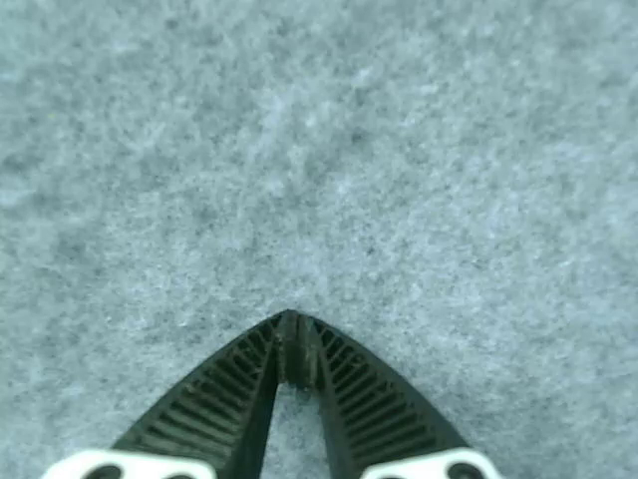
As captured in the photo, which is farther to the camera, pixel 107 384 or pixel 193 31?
pixel 107 384

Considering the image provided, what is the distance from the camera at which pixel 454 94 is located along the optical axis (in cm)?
9.8

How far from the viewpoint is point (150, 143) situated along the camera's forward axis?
0.104 m

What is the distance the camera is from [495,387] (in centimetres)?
11.4

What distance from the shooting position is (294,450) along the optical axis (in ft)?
0.393

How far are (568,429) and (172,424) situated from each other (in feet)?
0.314

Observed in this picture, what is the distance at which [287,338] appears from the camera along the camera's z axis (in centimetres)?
10.5

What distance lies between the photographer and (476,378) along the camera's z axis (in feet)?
0.374

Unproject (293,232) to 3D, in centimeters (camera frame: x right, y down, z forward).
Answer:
(-0.9, -0.2, 10.8)

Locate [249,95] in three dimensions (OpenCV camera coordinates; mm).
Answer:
(-18, -32, 100)

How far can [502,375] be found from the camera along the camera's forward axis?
0.113m

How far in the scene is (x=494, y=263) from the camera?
0.107 metres

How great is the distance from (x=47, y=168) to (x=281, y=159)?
5.6cm

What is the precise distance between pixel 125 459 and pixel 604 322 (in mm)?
106

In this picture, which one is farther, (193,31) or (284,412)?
(284,412)

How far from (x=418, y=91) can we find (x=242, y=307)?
0.217ft

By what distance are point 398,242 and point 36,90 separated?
91 millimetres

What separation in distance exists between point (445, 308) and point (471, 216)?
0.024 metres

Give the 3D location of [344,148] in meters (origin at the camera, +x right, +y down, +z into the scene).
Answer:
(0.003, -0.021, 0.102)

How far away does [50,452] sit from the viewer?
12.7 cm
